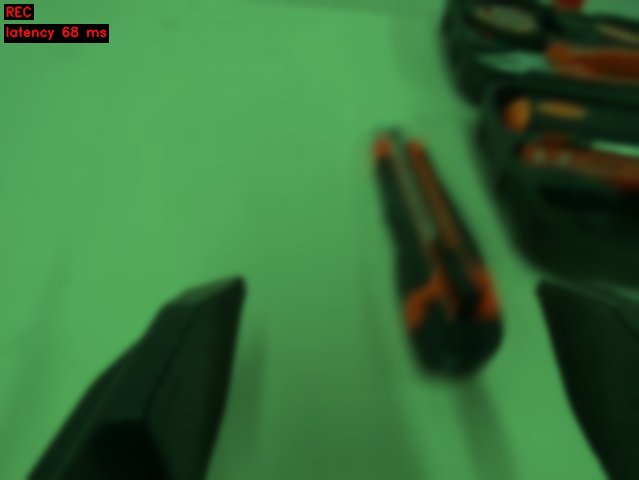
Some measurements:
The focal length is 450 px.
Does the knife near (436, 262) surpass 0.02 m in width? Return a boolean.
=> true
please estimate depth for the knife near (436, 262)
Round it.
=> Estimated at 0.17 m.
